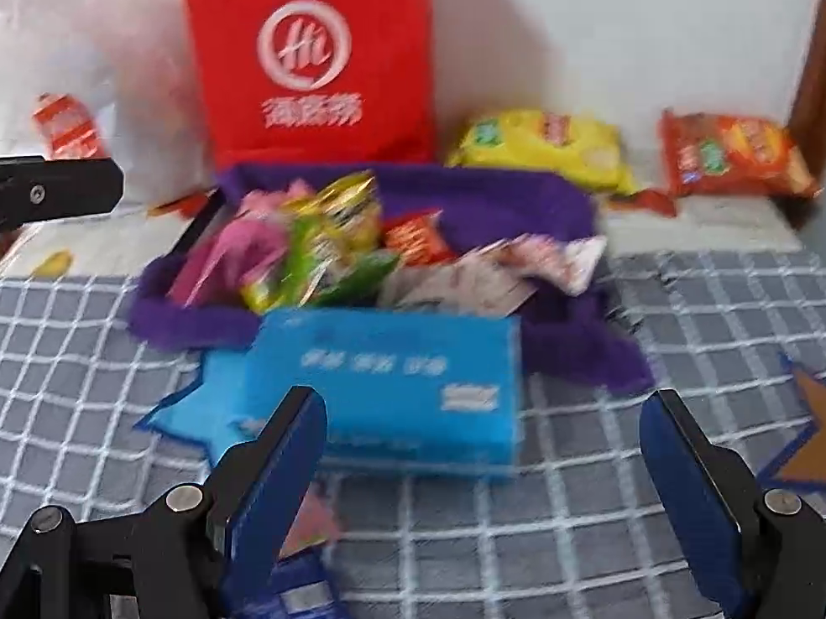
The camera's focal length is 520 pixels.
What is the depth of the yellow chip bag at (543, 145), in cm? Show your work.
Real size ≈ 16.5 cm
Endpoints: (466, 131), (623, 161)
Size in the image = √((623 - 466)² + (161 - 131)²) = 160 px
Distance = focal length · real size / size in the image = 520 · 16.5 / 160 = 53.6 cm
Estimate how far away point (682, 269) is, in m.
0.420
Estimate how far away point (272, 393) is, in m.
0.255
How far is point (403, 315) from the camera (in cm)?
30.2
